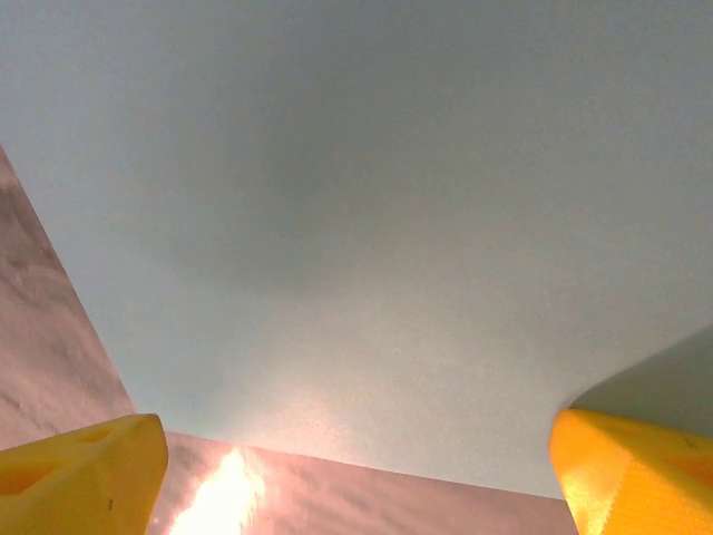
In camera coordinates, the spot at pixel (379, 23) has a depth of 8 centimeters.
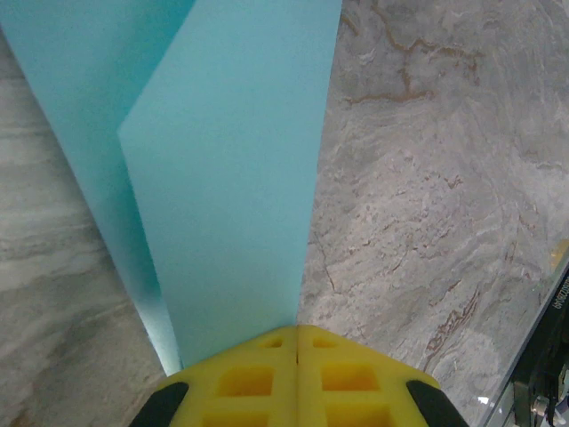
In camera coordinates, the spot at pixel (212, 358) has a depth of 7 centimeters.
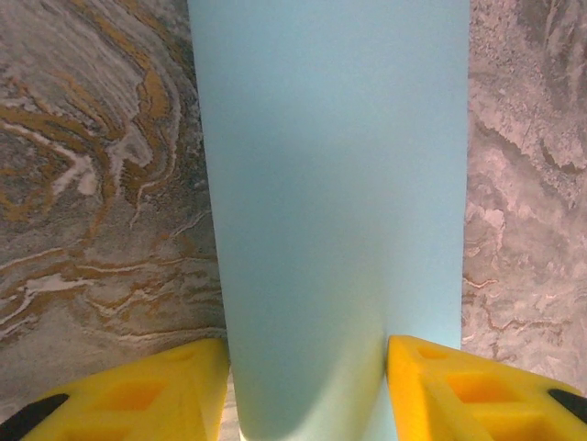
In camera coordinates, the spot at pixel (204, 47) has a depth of 8 centimeters.
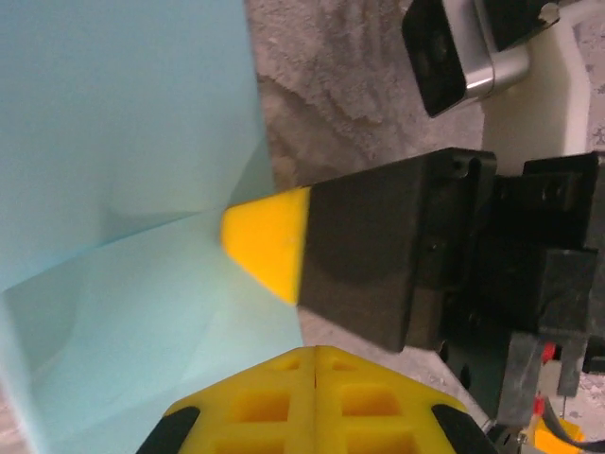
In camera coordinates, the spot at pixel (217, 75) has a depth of 13 centimeters.
